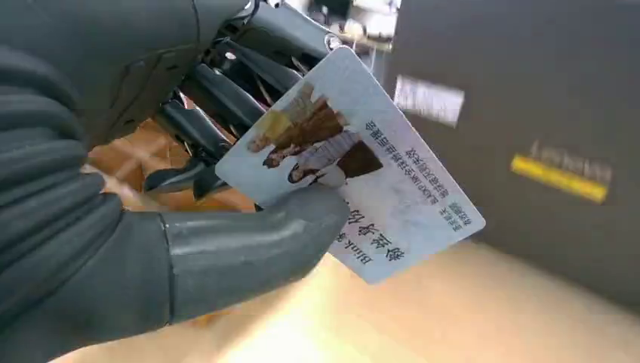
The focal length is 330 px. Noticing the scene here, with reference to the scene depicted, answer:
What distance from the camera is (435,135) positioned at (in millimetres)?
350

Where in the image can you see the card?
(355, 167)

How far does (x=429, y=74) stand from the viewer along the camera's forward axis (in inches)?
12.68
